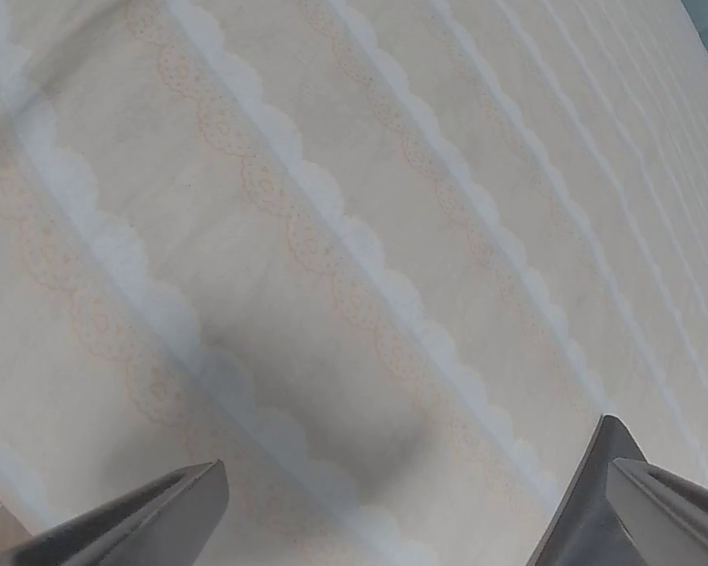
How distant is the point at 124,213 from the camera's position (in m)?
0.134

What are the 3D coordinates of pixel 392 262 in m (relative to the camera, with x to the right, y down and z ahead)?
(0.017, -0.009, 0.183)

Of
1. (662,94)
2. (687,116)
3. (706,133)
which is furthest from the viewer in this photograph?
(706,133)

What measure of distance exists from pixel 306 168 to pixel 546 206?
0.160 m

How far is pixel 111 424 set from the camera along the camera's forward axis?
0.399 ft

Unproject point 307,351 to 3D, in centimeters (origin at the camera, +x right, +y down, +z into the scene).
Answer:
(-1.8, 2.6, 15.7)

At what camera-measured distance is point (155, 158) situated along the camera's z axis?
0.463 feet

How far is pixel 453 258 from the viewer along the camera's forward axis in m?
0.200

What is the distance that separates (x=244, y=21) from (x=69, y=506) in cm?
19.7

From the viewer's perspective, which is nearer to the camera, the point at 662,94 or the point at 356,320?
the point at 356,320

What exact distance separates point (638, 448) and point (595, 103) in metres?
0.285

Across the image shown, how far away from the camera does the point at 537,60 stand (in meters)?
0.272

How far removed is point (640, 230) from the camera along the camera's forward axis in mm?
308

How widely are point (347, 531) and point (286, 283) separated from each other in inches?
3.95

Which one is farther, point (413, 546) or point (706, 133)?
point (706, 133)

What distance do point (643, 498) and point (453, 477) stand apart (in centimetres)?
11.9

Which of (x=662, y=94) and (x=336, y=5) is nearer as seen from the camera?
(x=336, y=5)

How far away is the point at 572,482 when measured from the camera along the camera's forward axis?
0.710 feet

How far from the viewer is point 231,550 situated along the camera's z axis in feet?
0.430

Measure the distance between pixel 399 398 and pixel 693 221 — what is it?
460 mm

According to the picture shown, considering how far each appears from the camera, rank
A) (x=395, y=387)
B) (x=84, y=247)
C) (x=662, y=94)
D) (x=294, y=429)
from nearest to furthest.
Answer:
(x=84, y=247) → (x=294, y=429) → (x=395, y=387) → (x=662, y=94)

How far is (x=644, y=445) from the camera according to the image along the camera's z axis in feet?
0.869

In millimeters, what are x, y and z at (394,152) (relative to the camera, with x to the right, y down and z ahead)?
(18, -62, 193)
